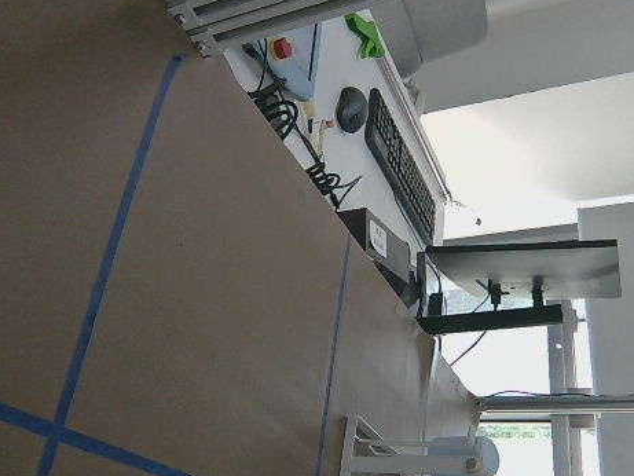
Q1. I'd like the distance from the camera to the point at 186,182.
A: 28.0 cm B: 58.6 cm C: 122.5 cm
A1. B

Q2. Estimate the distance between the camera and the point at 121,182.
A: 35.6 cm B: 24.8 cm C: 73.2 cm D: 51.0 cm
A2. D

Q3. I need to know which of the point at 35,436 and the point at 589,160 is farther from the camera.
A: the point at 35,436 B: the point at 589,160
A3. B

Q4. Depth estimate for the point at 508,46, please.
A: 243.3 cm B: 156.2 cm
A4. A

